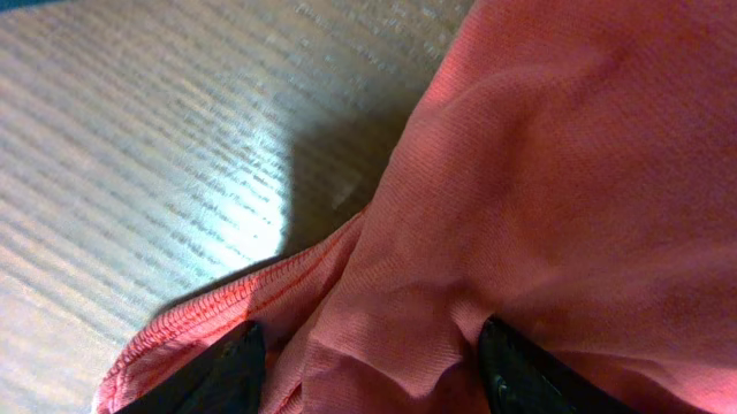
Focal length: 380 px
1. offset fingertips→the fabric at (548, 219), gripper frame, all three axes
Don't use digits.
Right: four centimetres; up: three centimetres; forward: one centimetre
